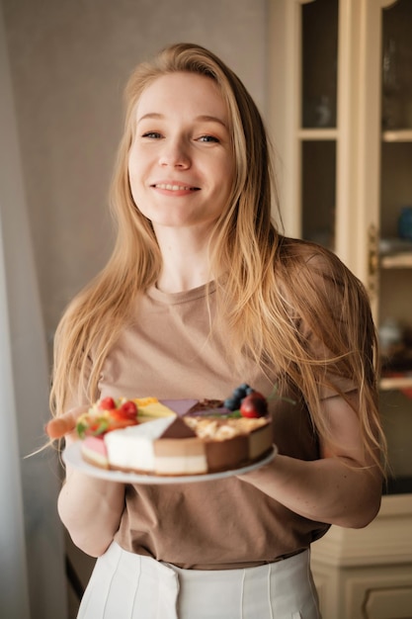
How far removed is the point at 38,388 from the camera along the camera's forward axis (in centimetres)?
224

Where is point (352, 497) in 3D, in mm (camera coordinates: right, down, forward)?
(228, 294, 1271)

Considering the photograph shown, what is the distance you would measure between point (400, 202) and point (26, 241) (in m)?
1.19

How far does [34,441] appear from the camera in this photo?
2.29m

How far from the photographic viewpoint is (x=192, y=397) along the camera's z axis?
1.30 meters

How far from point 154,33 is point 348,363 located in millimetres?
1702

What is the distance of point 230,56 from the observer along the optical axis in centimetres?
274

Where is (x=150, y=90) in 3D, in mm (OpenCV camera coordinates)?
(-93, -369, 1374)

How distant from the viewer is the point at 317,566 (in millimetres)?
2525

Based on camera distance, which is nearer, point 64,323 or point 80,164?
point 64,323

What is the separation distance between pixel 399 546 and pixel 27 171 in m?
1.64

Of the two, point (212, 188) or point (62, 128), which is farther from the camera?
point (62, 128)

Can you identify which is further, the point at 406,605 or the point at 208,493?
the point at 406,605

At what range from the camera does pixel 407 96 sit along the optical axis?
254 centimetres

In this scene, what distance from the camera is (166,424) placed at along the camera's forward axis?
1.10 metres

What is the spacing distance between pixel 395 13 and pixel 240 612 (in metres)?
1.90

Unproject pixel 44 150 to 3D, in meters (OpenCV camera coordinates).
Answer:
(-0.50, -0.49, 2.54)

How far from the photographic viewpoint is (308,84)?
8.32 ft

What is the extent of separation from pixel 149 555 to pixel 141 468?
34cm

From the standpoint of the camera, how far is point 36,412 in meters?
2.25

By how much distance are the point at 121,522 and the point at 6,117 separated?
1166 millimetres
